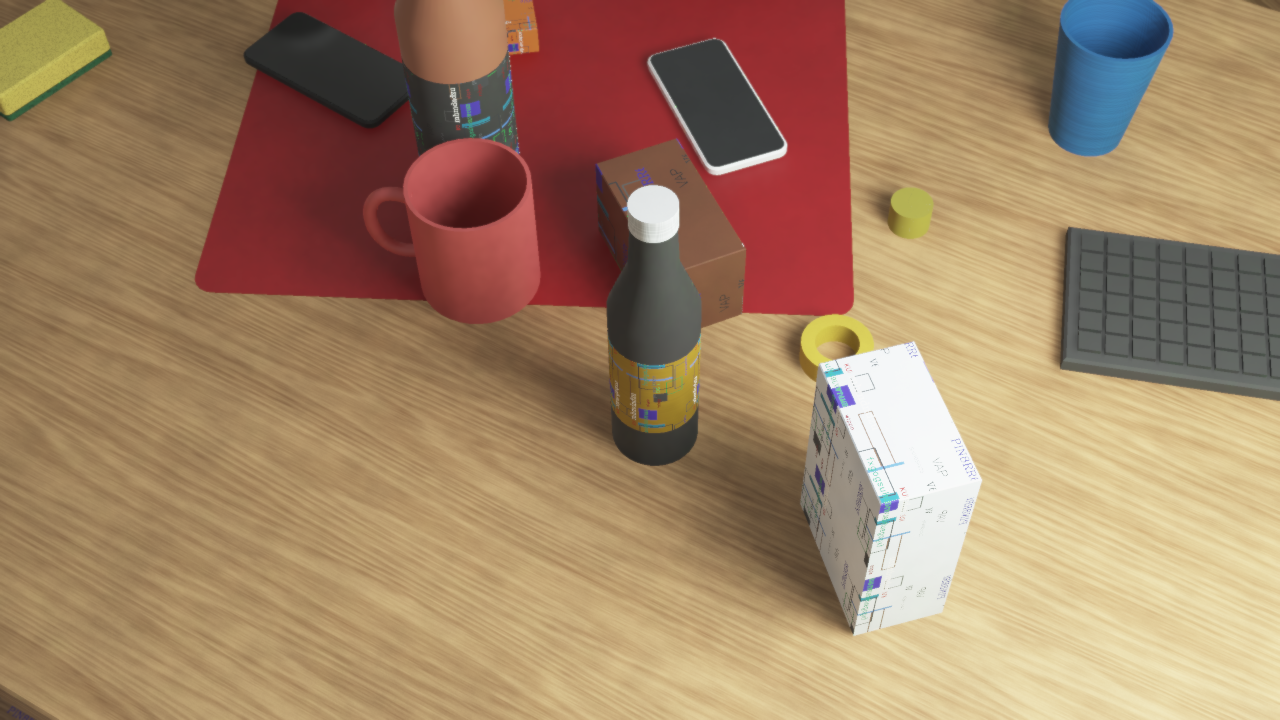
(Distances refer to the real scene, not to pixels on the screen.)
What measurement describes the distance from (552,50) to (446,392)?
0.363 metres

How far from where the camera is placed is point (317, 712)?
3.166ft

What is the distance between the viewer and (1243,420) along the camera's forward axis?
1089 mm

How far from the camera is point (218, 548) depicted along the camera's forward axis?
1036mm

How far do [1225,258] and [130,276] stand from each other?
82.0 cm

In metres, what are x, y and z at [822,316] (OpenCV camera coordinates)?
(0.132, -0.031, 1.125)

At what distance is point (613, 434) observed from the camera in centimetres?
107.9

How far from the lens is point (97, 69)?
131.9 cm

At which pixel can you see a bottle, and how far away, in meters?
(654, 337), 0.959 meters

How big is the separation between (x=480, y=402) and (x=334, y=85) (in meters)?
0.347

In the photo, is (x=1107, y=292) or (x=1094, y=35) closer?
(x=1107, y=292)

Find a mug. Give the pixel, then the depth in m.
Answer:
(467,258), 1.089 m

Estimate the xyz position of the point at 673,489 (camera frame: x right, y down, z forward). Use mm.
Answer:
(23, 88, 1060)

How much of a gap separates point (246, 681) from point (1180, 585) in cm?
60.0

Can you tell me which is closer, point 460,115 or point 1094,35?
point 460,115

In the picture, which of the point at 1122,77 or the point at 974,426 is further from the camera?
the point at 1122,77

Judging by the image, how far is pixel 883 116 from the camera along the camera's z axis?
4.180 feet

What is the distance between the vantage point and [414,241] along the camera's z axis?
111.3 cm

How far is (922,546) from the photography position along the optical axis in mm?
920
